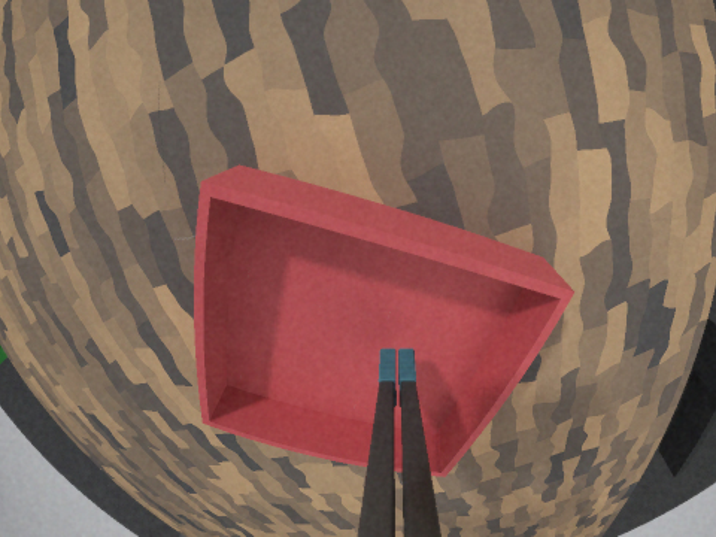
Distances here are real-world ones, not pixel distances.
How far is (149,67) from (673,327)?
0.903ft

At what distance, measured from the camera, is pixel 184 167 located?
0.376 ft

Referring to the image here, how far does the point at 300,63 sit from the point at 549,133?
87 millimetres

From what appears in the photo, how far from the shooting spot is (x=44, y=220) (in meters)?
0.13

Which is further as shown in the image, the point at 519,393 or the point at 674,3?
the point at 519,393

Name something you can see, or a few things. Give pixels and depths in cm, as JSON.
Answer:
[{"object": "tray", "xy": [349, 302], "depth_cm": 13.0}]

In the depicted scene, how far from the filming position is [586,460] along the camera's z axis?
0.591 feet

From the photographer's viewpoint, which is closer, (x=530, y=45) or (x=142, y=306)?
(x=530, y=45)

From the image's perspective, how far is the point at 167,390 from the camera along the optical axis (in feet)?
0.56

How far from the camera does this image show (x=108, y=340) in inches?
6.29

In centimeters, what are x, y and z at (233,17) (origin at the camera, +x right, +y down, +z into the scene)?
(-4.5, -8.5, 9.0)

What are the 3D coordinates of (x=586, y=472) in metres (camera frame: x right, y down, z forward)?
(0.172, 0.161, 0.188)

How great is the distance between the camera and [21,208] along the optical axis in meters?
0.13

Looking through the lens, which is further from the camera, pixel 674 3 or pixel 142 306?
pixel 142 306

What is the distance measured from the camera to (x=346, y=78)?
0.10m

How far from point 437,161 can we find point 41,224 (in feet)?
0.67

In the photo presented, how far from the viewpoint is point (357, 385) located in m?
0.15

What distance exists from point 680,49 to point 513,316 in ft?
0.45
